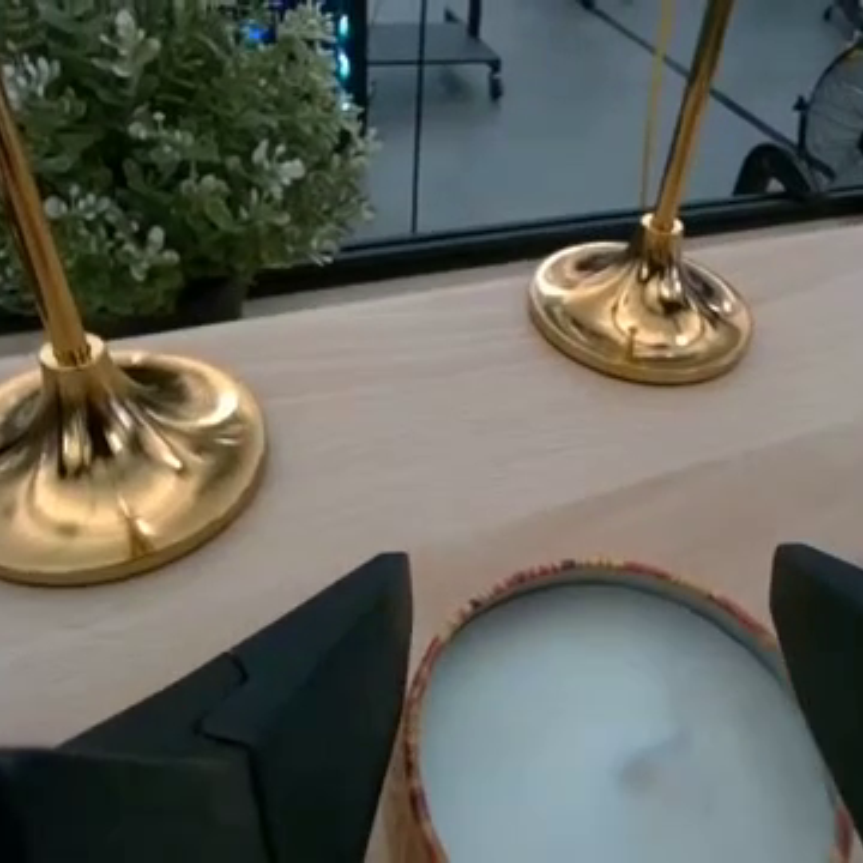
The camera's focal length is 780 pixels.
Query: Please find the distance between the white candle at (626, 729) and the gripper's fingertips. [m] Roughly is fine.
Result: about 0.02 m
